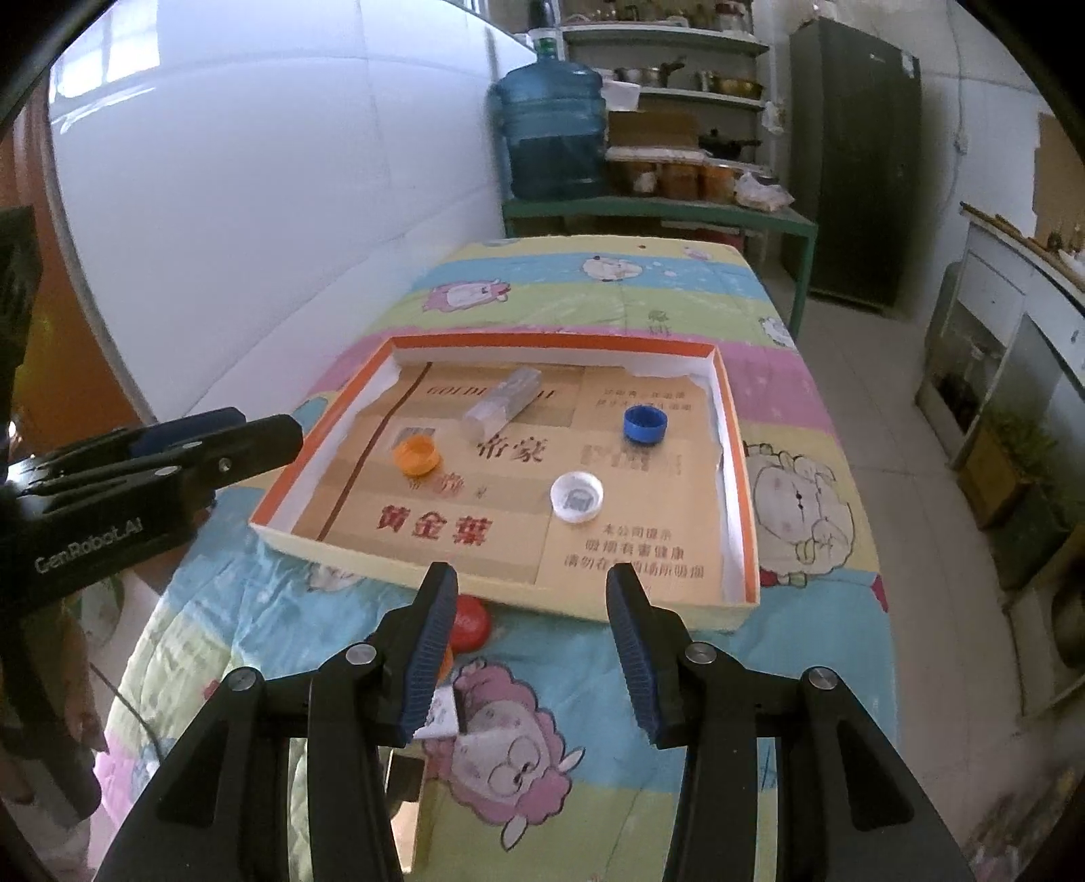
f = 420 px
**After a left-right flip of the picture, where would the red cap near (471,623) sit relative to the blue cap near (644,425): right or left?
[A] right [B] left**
[A] right

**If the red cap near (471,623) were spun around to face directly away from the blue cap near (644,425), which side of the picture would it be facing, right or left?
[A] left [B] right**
[A] left

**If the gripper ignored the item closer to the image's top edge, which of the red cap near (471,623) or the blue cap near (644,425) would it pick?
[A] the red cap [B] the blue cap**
[A] the red cap

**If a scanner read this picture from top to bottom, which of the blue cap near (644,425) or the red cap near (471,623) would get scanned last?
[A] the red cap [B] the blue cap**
[A] the red cap

